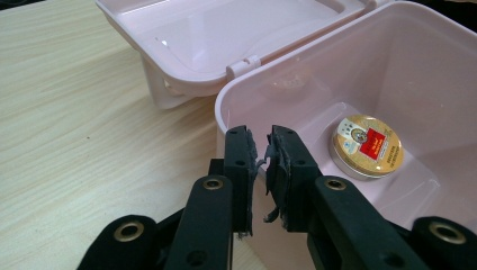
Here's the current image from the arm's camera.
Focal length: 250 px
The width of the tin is 7 centimeters.
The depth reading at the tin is 24 centimeters.
